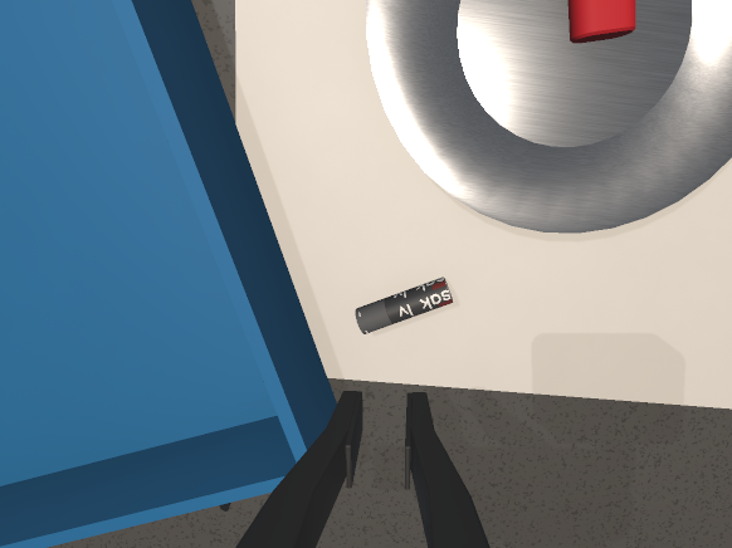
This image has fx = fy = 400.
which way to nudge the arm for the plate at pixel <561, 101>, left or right Right
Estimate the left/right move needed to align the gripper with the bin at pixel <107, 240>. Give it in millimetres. 150 mm left
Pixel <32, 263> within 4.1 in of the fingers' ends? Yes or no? No
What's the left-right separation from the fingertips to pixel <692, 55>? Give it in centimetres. 14 cm right
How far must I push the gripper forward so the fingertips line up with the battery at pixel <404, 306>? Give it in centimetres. About 7 cm
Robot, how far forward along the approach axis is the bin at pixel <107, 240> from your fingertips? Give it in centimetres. About 8 cm
